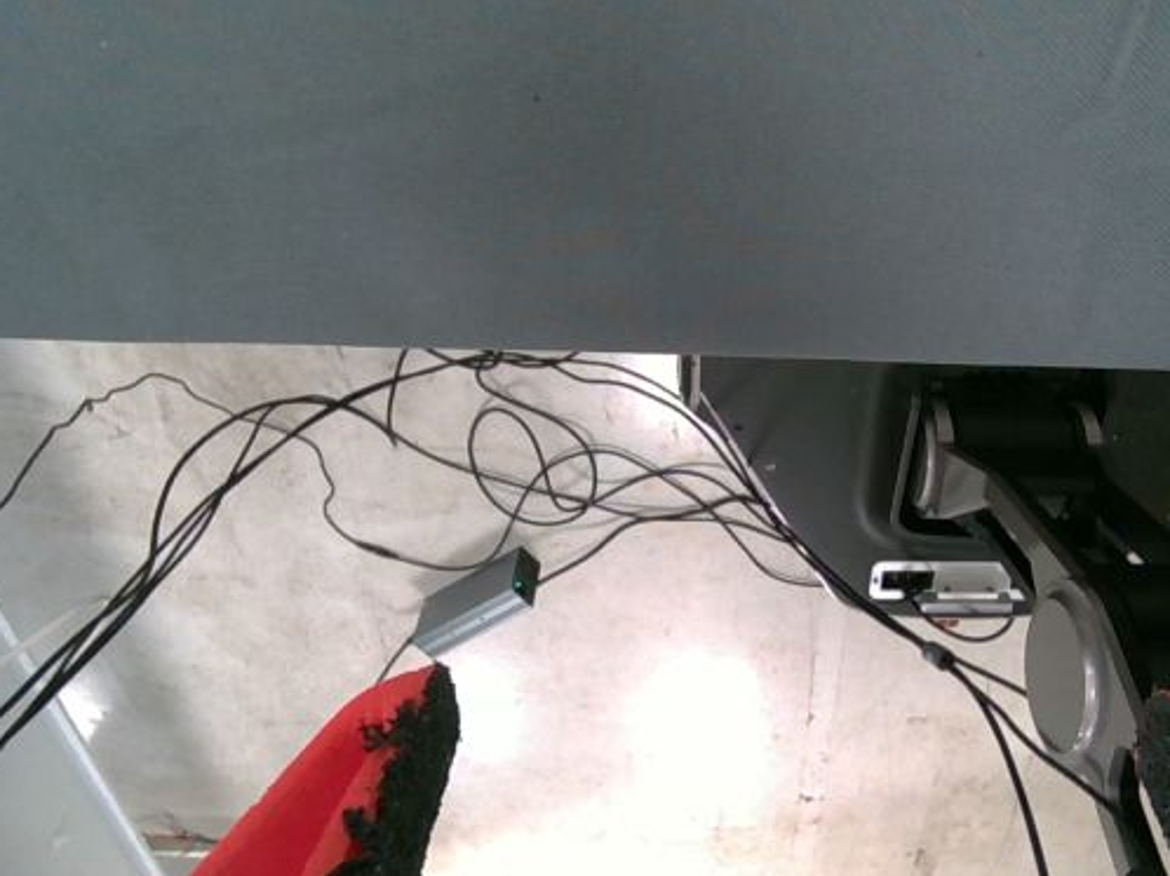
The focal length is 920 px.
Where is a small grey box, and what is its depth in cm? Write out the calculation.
Position in the image: (478, 607)
Edges: (414, 637), (539, 567)
Size in the image = sqrt((539 - 414)**2 + (637 - 567)**2) = 143 px
Physical size ~ 23.0 cm
Depth = focal length * physical size / size in the image = 920 * 23.0 / 143 = 148.0 cm
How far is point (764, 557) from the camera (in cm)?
148.3
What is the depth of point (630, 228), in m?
0.212
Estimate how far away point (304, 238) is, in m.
0.210
